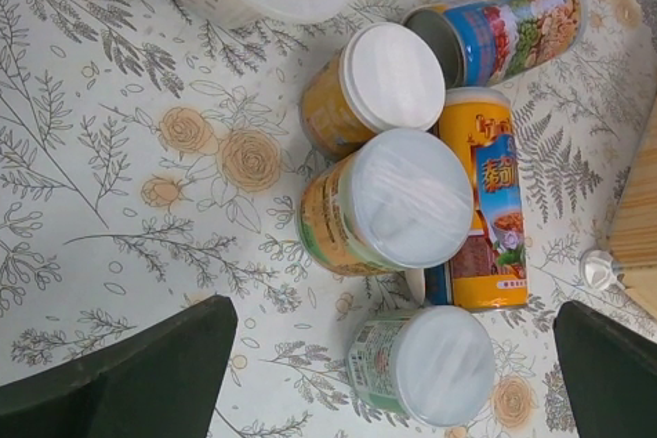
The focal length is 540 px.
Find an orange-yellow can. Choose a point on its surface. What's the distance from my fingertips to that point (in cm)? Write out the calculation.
Where the fingertips would meet: pixel (388, 313), depth ~ 14.9 cm
Orange-yellow can: pixel (486, 277), depth ~ 33.4 cm
Ahead = object depth - fingertip depth = 33.4 - 14.9 = 18.5 cm
Right of the fingertips ~ 5.6 cm
Down from the fingertips ~ 0.1 cm
Straight-line distance = sqrt(ahead**2 + right**2 + down**2) = sqrt(18.5**2 + 5.6**2 + 0.1**2) = 19.3 cm
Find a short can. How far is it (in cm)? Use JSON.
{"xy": [418, 364], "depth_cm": 29.2}
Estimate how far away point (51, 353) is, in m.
0.26
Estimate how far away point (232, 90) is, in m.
0.33
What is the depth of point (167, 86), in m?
0.30
